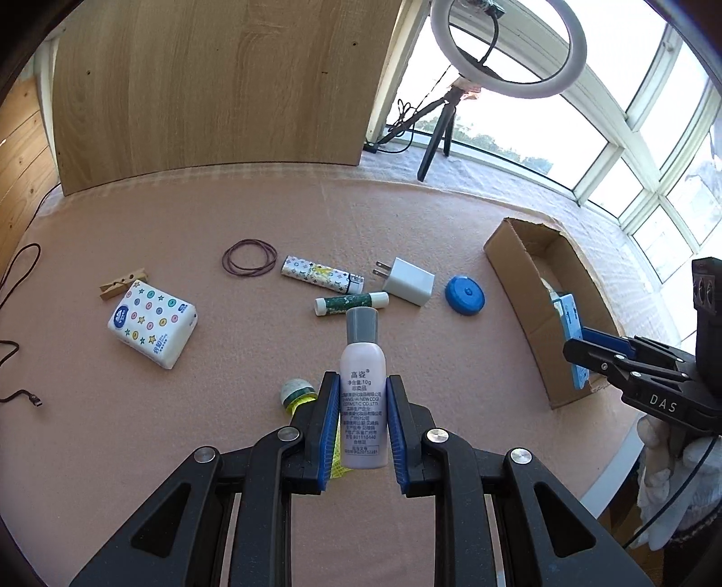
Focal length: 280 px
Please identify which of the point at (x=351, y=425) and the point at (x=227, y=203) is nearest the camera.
The point at (x=351, y=425).
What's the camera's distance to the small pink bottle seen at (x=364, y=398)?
103 millimetres.
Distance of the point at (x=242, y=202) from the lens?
308 millimetres.
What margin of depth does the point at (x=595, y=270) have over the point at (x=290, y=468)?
456 millimetres.
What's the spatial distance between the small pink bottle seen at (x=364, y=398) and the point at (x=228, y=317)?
175 millimetres.
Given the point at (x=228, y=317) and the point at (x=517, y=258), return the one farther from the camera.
The point at (x=517, y=258).
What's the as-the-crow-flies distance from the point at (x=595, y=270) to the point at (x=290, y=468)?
782 millimetres.
